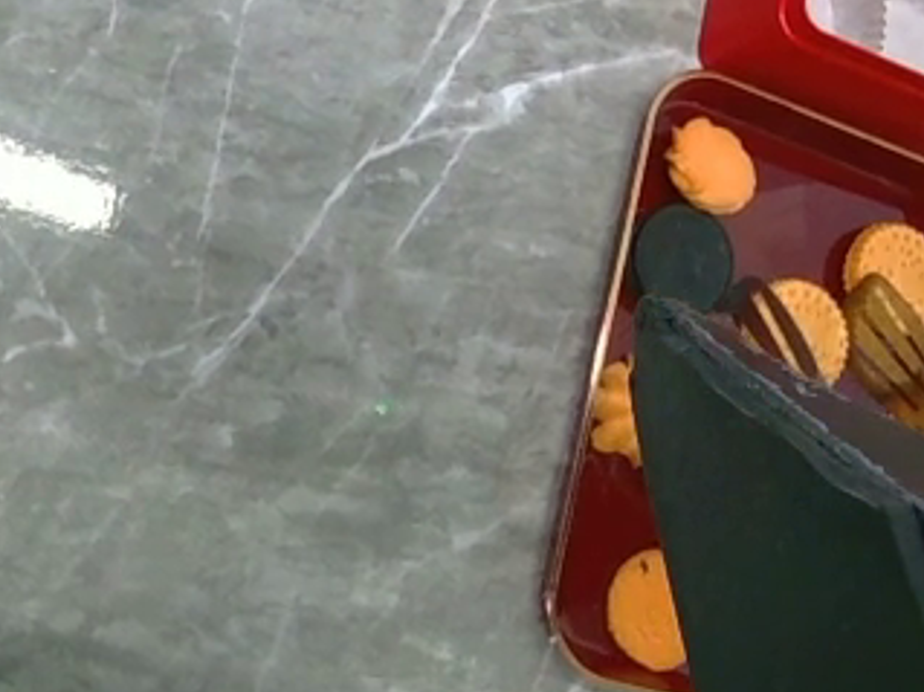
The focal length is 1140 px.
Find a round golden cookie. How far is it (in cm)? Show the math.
Position in the image: (647, 629)
Endpoints: (629, 563), (654, 670)
Span in pixels = sqrt((654 - 629)^2 + (670 - 563)^2) = 110 px
True span: about 4.0 cm
Distance = focal length * true span / span in pixels = 1140 * 4.0 / 110 = 41.5 cm
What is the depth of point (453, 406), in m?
0.424
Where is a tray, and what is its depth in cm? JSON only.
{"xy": [763, 36], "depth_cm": 44.4}
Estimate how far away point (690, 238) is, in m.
0.449
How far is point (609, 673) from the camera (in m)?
0.408
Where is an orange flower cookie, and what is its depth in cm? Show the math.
Position in the image: (711, 166)
Endpoints: (682, 125), (738, 210)
Span in pixels = sqrt((738 - 682)^2 + (210 - 125)^2) = 102 px
True span: about 4.0 cm
Distance = focal length * true span / span in pixels = 1140 * 4.0 / 102 = 44.7 cm
